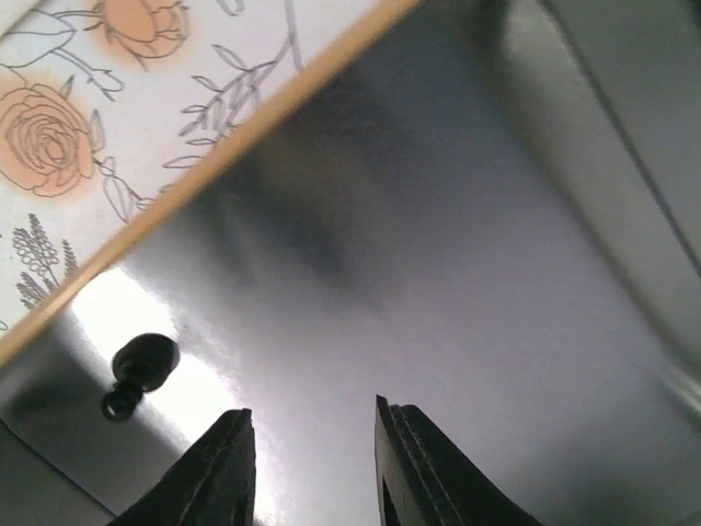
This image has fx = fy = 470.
**What distance separates the point at column 7, row 420 from the camera? (in inches)**
5.1 inches

**From the camera's point of view, which is nearer: the point at column 364, row 479 or the point at column 147, row 91?**
The point at column 147, row 91

**How far away from the viewer does the point at column 500, row 187 sit? (in inches)**
4.8 inches

**checking depth order, the point at column 263, row 391 or the point at column 633, row 472 nearer the camera?**
The point at column 263, row 391

